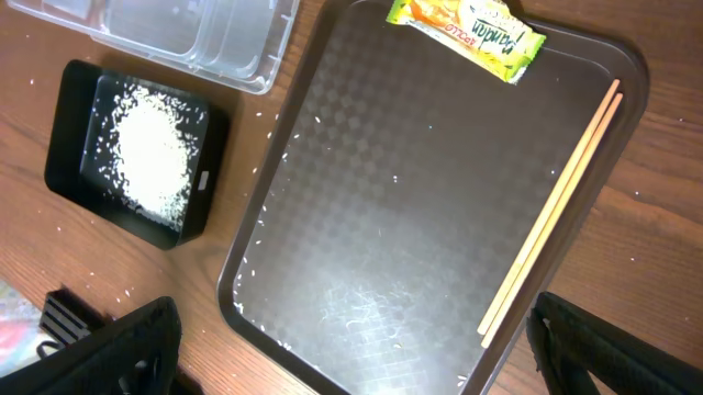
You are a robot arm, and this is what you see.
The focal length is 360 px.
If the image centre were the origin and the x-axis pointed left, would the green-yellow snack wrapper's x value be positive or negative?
Negative

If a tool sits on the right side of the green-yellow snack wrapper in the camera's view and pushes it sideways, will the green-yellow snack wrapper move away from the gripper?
No

